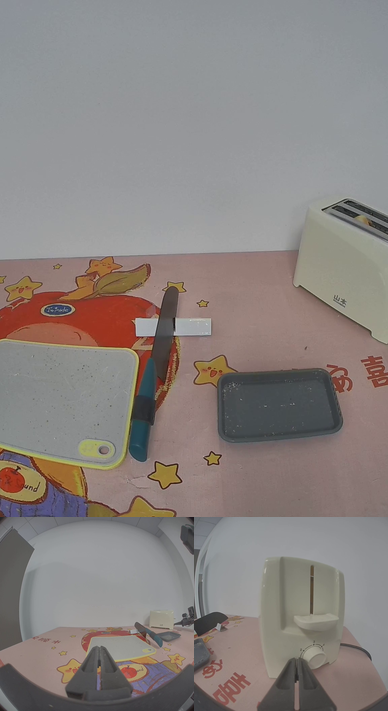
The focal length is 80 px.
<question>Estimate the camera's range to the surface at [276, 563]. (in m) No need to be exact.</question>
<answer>0.07</answer>
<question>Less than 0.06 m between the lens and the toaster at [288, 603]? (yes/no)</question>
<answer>no</answer>
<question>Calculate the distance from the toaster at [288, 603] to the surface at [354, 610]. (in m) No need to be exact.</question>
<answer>0.34</answer>
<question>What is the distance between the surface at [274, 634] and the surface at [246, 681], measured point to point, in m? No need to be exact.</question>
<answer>0.10</answer>
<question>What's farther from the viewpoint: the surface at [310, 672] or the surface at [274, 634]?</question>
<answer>surface at [274, 634]</answer>
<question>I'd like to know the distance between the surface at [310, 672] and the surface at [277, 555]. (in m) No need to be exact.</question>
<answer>0.48</answer>
